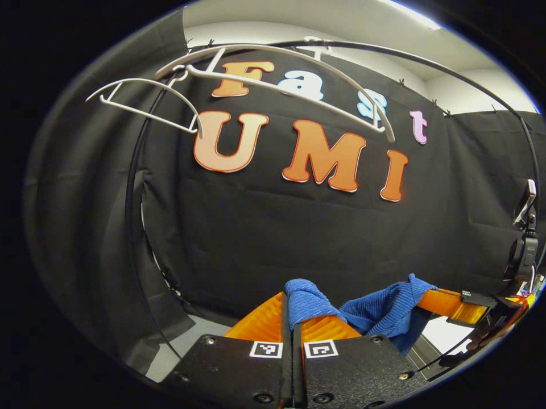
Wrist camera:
distance from camera to the spot at pixel <328, 165> - 72.4 centimeters
nearest pick (the spot at pixel <307, 337>, the spot at pixel <347, 260>) - the spot at pixel <307, 337>
dist the spot at pixel <195, 225> to the spot at pixel <420, 95> - 152.0 centimeters
the spot at pixel <420, 95> camera range - 62.0 centimeters
the spot at pixel <146, 249> range from camera - 71.2 centimeters
camera depth of the spot at pixel <195, 225> - 78.6 centimeters
the spot at pixel <397, 238> camera depth - 72.7 centimeters
